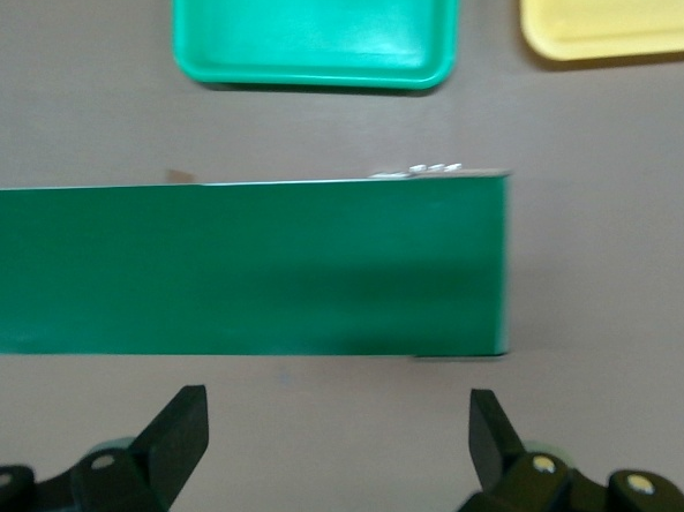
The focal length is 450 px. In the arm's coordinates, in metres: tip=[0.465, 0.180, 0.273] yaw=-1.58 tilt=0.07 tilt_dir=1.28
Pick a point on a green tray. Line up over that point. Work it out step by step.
Green tray: at (370, 265)
Spot straight below the gripper: (374, 286)
Gap right in the image: about -0.003 m
Gap up in the image: about 0.017 m
Image right, in the arm's axes = (cos(yaw), sin(yaw)) = (cos(-1.58), sin(-1.58)) = (-0.009, -1.000)
Image up, in the arm's axes = (-sin(yaw), cos(yaw)) = (1.000, -0.009)
Move = gap right * image right + gap up * image up = -0.003 * (-0.009, -1.000) + 0.017 * (1.000, -0.009) = (0.017, 0.003) m
Target = tip + move = (0.465, 0.180) + (0.017, 0.003) = (0.482, 0.183) m
Distance to move = sqrt(0.017^2 + 0.003^2) = 0.017 m
Already lined up (within 0.02 m)? 0.017 < 0.02, so yes
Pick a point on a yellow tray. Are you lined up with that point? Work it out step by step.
Yellow tray: at (585, 8)
Spot straight below the gripper: (374, 286)
Gap right in the image: about 0.187 m
Gap up in the image: about 0.241 m
Image right, in the arm's axes = (cos(yaw), sin(yaw)) = (cos(-1.58), sin(-1.58)) = (-0.009, -1.000)
Image up, in the arm's axes = (-sin(yaw), cos(yaw)) = (1.000, -0.009)
Move = gap right * image right + gap up * image up = 0.187 * (-0.009, -1.000) + 0.241 * (1.000, -0.009) = (0.239, -0.189) m
Target = tip + move = (0.465, 0.180) + (0.239, -0.189) = (0.704, -0.009) m
Distance to move = sqrt(0.239^2 + (-0.189)^2) = 0.305 m
Lined up (within 0.02 m)? 0.305 >= 0.02, so no
